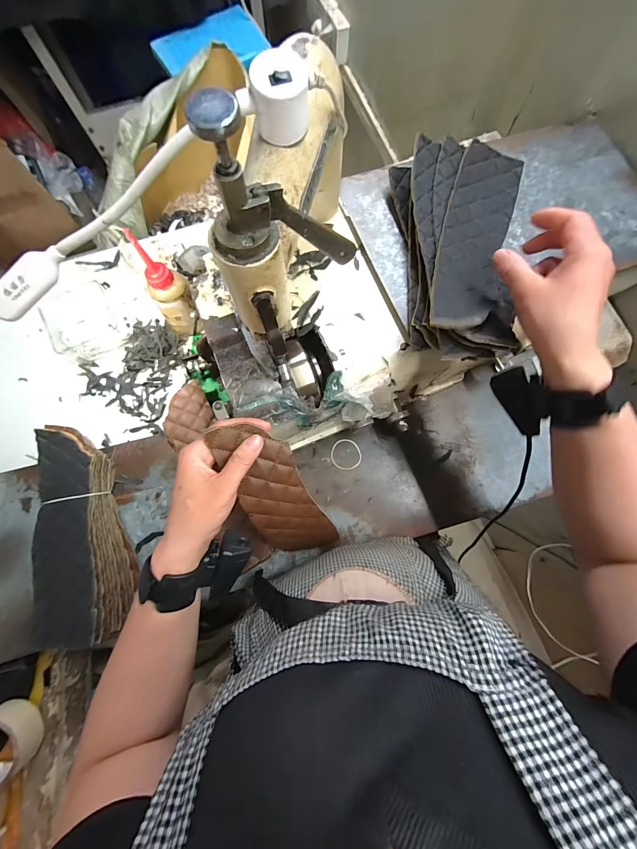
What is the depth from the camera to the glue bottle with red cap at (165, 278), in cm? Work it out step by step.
Edge pixels: (127, 229), (181, 336)
Real size parallel to the image plane ≈ 17.4 cm
Size in the image = √((181 − 127)² + (336 − 229)²) = 120 px
Focal length ≈ 310 px
Distance from the camera = focal length × real size / size in the image = 310 × 17.4 / 120 = 45.0 cm
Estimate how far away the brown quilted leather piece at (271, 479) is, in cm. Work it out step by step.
Edge pixels: (224, 422), (302, 550)
Real size parallel to the image plane ≈ 16.7 cm
Size in the image = √((302 − 224)² + (550 − 422)²) = 150 px
Distance from the camera = focal length × real size / size in the image = 310 × 16.7 / 150 = 34.5 cm
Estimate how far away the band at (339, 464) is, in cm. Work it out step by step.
Edge pixels: (346, 438), (346, 471)
Real size parallel to the image plane ≈ 5.2 cm
Size in the image = 471 − 438 = 33 px
Distance from the camera = focal length × real size / size in the image = 310 × 5.2 / 33 = 48.8 cm
